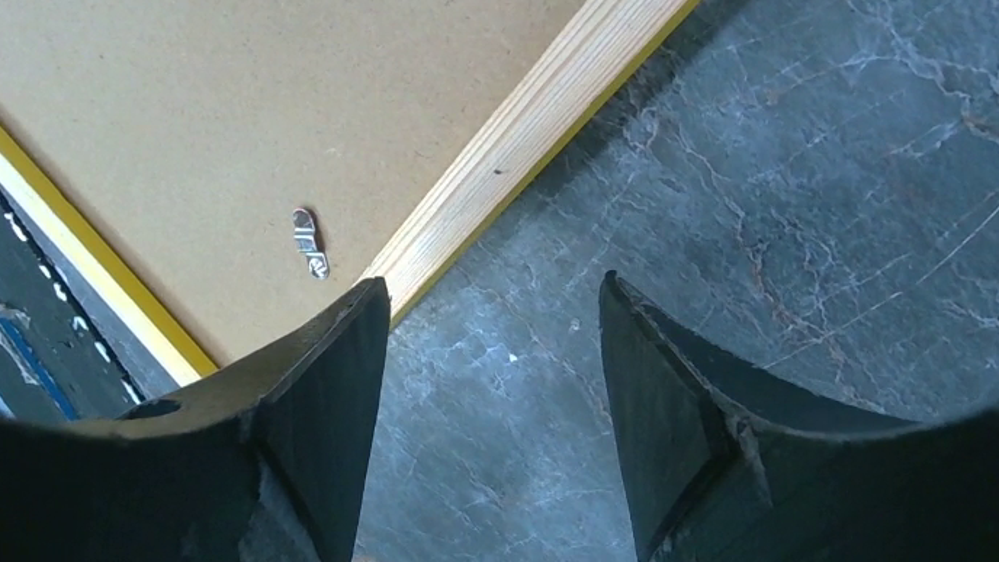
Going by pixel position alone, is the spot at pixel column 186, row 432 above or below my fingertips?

In the picture, the spot at pixel column 186, row 432 is below the fingertips.

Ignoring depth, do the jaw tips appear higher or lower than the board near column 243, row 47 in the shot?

In the shot, the jaw tips appear lower than the board near column 243, row 47.

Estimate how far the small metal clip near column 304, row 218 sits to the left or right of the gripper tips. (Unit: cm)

6.0 cm to the left.

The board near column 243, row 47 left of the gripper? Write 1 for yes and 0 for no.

1

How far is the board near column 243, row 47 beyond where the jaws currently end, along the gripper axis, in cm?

About 7.5 cm along the axis.

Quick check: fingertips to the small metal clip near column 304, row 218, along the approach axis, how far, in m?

0.044 m.

